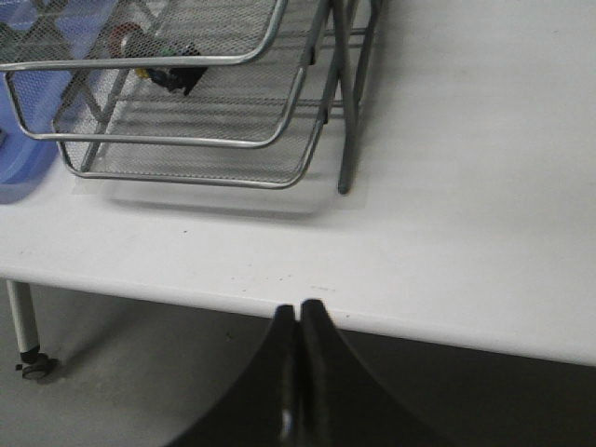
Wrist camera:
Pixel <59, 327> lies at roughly 53.0 inches from the camera.
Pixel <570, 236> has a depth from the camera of 13.8 inches.
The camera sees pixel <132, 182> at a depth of 18.9 inches.
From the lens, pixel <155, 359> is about 48.1 inches away.
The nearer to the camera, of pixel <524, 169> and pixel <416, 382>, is pixel <524, 169>.
